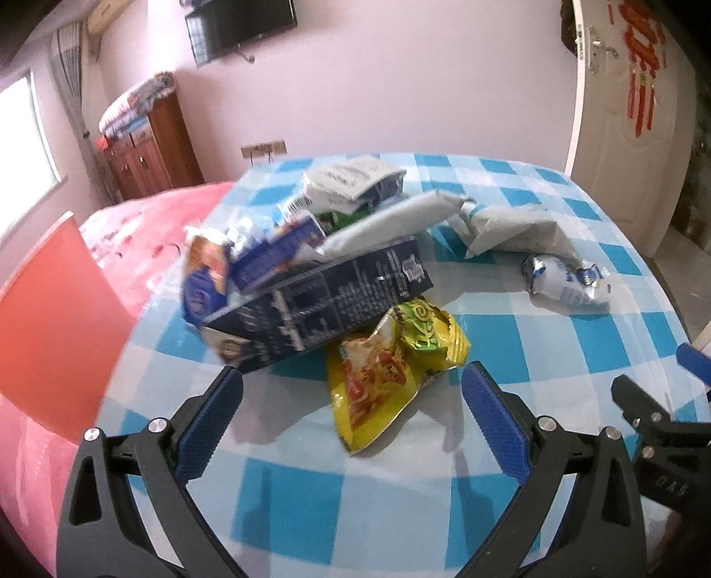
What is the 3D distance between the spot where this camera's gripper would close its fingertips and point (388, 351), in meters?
0.019

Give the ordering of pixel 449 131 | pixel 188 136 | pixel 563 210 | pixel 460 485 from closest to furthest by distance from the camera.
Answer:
pixel 460 485, pixel 563 210, pixel 449 131, pixel 188 136

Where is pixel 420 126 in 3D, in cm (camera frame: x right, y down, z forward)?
(35.2, -83.9, 118.6)

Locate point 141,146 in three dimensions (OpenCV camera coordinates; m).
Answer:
(-1.516, -1.039, 1.313)

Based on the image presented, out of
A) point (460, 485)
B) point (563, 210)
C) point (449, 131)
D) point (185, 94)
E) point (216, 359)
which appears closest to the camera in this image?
point (460, 485)

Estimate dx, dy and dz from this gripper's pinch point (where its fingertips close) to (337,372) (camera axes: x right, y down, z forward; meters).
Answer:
(-0.008, 0.012, 0.019)

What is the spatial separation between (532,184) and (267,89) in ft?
5.004

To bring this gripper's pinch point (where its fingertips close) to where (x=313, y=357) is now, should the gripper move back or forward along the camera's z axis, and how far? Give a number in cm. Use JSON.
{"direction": "forward", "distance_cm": 4.2}

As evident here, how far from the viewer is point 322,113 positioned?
4.147 feet

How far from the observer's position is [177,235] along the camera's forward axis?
0.551 m

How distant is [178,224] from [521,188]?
738 millimetres

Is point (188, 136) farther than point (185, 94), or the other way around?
point (188, 136)

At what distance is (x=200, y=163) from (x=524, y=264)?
220.3 centimetres

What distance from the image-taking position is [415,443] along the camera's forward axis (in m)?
0.128

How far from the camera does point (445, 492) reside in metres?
0.106

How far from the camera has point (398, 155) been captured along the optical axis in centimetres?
40.8

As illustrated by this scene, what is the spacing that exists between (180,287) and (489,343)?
0.271 meters

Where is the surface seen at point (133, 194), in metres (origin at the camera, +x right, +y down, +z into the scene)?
(-1.895, -0.832, 1.691)

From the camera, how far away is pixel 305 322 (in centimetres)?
13.9

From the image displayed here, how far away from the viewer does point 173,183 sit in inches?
60.49

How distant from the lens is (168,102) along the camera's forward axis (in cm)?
123.1

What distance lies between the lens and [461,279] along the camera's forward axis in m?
0.208

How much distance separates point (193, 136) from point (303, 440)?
2.165 metres

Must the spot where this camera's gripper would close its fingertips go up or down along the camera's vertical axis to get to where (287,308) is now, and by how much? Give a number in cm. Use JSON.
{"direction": "up", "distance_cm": 2.6}

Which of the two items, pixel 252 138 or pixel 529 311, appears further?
pixel 252 138

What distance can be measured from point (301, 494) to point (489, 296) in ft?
0.614

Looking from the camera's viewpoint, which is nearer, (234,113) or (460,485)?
(460,485)
